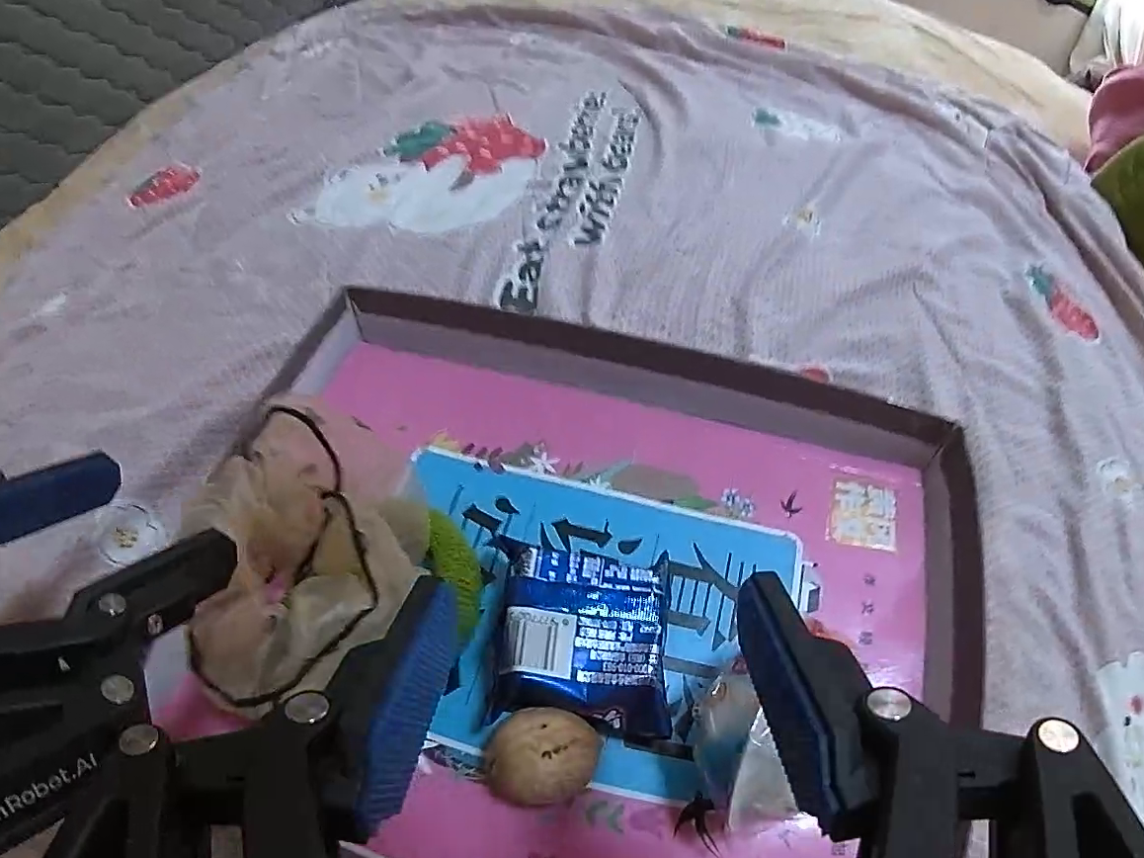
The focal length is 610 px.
camera range to the blue foil snack packet at (583,625) (inches) ... 7.4
the blue foil snack packet at (583,625) grip opening (inches) ... 2.1
